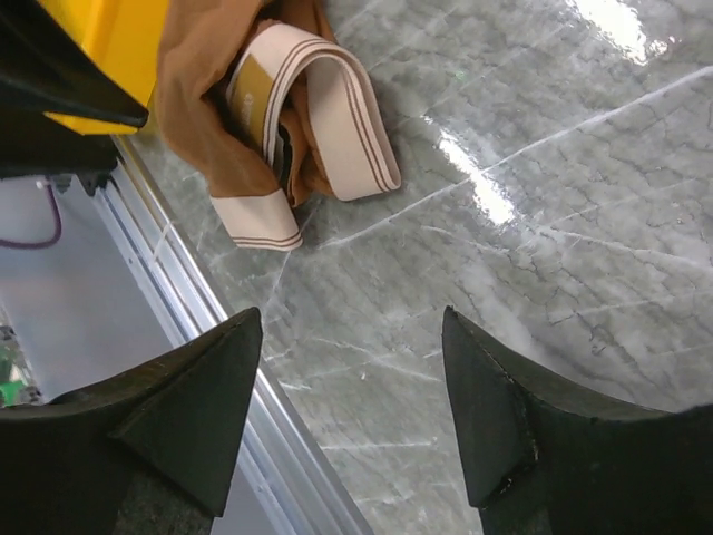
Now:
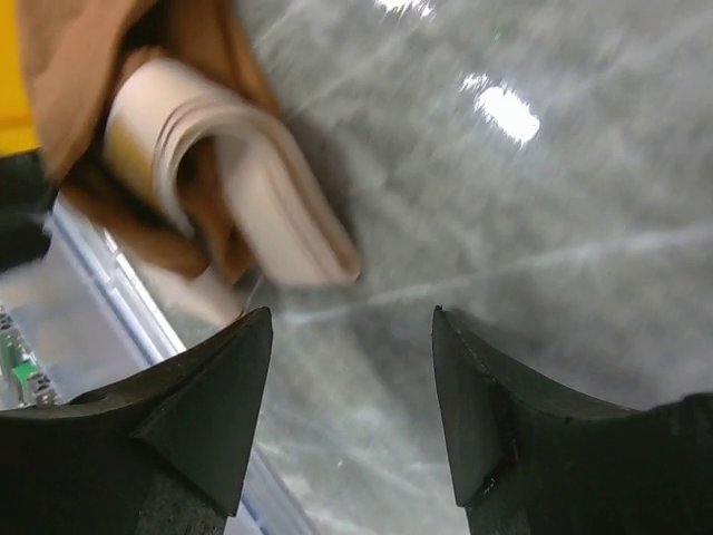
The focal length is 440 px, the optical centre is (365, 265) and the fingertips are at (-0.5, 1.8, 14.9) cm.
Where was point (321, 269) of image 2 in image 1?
[379, 174]
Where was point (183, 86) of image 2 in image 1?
[300, 34]
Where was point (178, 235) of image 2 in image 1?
[263, 158]
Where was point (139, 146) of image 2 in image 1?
[264, 74]
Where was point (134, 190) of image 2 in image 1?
[243, 115]
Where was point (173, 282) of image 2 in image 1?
[244, 208]
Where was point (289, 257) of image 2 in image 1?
[353, 169]
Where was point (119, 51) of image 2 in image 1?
[255, 18]
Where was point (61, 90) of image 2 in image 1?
[206, 43]
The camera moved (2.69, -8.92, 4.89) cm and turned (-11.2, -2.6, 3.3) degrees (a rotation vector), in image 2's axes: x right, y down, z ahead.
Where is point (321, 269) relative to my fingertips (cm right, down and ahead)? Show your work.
Same point in image 1: (379, 174)
Lens distortion: small
Corrected for the turn = (379, 174) rotated by (11.2, 2.6, -3.3) degrees = (392, 78)
Shift in y = 78 − 269 = -191 px
Pixels from centre = 78 − 265 = -187 px
Depth = (focal length × move down − pixels from centre × move ahead) ÷ shift = (440 × (-8.92) − (-187) × 4.89) ÷ (-191) = (-3924.8 − (-914.43)) ÷ (-191) = -3010.37 ÷ (-191) = 15.8 cm
Right of the camera = (x − centre x) × depth ÷ focal length = (321 − 365) × 15.8 ÷ 440 = -1.6 cm
Down from the camera = (y − centre y) × depth ÷ focal length = (269 − 265) × 15.8 ÷ 440 = 0.1 cm
Offset = (right, down, depth) − fingertips = (-1.6, 0.1, 15.8) − (-0.5, 1.8, 14.9) = (-1.1, -1.7, 0.9) cm
Between the fingers? no
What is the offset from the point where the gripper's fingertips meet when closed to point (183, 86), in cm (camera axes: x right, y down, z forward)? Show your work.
Same point in image 1: (300, 34)
Lens distortion: small
Corrected for the turn = (300, 34) rotated by (11.2, 2.6, -3.3) degrees = (295, -83)
Shift in y = -83 − 86 = -169 px
Pixels from centre = -83 − 265 = -348 px
Depth = (focal length × move down − pixels from centre × move ahead) ÷ shift = (440 × (-8.92) − (-348) × 4.89) ÷ (-169) = (-3924.8 − (-1701.72)) ÷ (-169) = -2223.08 ÷ (-169) = 13.2 cm
Right of the camera = (x − centre x) × depth ÷ focal length = (183 − 365) × 13.2 ÷ 440 = -5.5 cm
Down from the camera = (y − centre y) × depth ÷ focal length = (86 − 265) × 13.2 ÷ 440 = -5.4 cm
Offset = (right, down, depth) − fingertips = (-5.5, -5.4, 13.2) − (-0.5, 1.8, 14.9) = (-5.0, -7.2, -1.7) cm
Between the fingers? no
